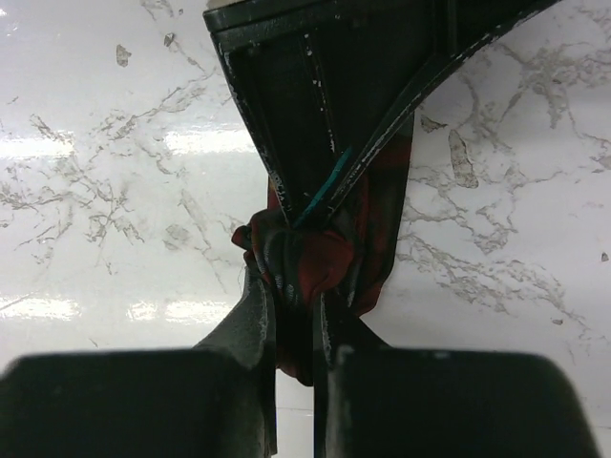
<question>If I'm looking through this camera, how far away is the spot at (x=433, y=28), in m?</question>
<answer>0.10</answer>
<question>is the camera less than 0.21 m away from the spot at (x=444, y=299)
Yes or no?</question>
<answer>Yes.</answer>
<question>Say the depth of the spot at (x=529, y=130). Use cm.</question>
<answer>16</answer>
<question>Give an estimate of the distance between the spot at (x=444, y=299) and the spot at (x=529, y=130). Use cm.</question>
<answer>8</answer>
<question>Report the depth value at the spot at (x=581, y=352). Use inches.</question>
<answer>6</answer>
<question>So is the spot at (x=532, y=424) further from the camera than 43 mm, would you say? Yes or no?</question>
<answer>No.</answer>
